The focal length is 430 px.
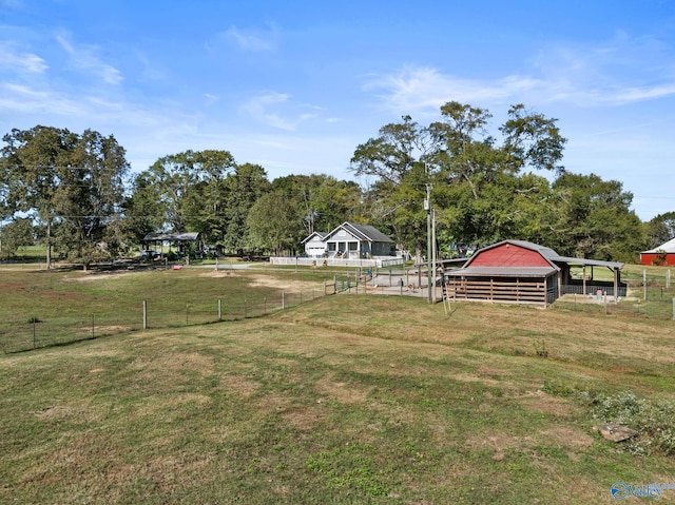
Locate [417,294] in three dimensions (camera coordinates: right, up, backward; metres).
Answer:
(6.32, -3.35, -33.97)

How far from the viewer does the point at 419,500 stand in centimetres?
694

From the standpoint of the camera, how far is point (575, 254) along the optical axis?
218ft

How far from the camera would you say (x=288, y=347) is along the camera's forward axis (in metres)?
17.3

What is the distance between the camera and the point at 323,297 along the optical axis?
3219 cm

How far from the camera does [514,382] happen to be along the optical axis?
41.9 ft

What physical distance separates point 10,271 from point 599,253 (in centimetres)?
8386

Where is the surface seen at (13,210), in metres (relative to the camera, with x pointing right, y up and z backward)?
(-48.74, 6.34, -64.38)

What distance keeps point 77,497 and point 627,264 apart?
8520cm

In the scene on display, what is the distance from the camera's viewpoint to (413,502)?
6.88 meters

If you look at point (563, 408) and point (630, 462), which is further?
point (563, 408)

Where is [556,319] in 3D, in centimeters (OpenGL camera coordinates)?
(1221, -377, -2389)

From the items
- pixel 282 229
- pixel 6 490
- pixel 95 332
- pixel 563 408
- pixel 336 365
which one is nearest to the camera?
pixel 6 490

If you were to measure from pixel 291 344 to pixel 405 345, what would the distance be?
487 cm

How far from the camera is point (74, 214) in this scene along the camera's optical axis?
59938mm

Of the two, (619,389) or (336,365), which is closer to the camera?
(619,389)

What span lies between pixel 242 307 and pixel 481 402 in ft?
71.7

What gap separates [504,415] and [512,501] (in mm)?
3587

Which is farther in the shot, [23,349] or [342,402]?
[23,349]

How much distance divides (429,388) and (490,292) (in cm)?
2148

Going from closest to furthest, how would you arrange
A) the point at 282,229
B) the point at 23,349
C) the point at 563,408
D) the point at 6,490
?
the point at 6,490 < the point at 563,408 < the point at 23,349 < the point at 282,229

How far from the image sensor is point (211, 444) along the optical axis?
884 centimetres

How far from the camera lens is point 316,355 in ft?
52.2
